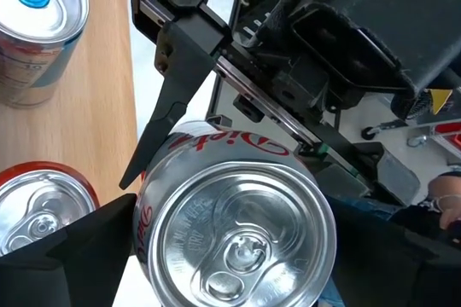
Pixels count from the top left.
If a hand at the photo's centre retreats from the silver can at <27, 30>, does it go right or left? right
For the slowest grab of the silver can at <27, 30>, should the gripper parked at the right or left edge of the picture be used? right
